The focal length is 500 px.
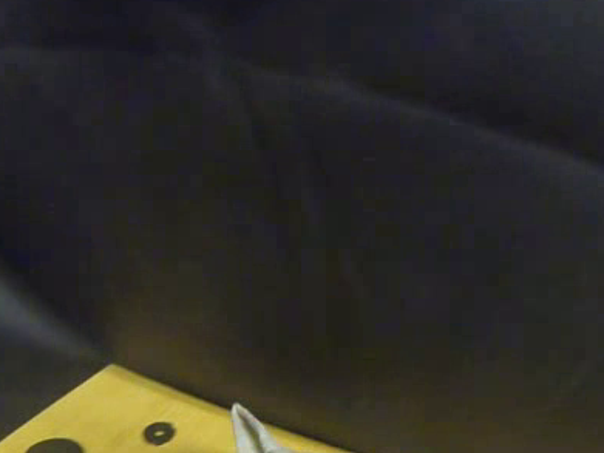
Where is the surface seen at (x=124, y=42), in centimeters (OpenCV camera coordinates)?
(-8.1, -9.5, 19.7)

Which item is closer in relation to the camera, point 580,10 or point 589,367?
point 580,10

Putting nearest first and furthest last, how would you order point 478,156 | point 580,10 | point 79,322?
1. point 580,10
2. point 478,156
3. point 79,322

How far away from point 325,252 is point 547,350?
11.2 centimetres

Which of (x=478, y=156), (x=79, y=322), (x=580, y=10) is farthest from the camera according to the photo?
(x=79, y=322)

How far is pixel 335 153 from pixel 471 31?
0.072m

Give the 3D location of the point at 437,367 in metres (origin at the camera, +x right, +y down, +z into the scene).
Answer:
(0.065, 0.077, 0.223)

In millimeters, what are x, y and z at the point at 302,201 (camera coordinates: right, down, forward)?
(0, -12, 205)

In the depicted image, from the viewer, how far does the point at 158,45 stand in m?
0.193

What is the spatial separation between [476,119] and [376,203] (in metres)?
0.054

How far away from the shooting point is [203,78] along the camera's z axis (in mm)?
193

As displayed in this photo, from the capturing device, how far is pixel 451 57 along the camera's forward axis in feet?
0.509

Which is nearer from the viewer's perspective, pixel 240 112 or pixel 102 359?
pixel 240 112

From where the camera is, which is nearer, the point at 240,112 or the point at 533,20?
the point at 533,20

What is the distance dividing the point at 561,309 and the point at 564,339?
18 mm

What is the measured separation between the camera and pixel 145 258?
25.8 centimetres

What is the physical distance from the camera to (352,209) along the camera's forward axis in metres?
0.198

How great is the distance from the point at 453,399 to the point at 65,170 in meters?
0.249

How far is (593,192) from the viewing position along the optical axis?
156mm

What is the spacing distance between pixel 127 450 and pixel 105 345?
8.5cm

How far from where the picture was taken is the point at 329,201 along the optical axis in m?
0.200

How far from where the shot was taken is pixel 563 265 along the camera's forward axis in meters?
0.174

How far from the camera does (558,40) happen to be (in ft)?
0.453
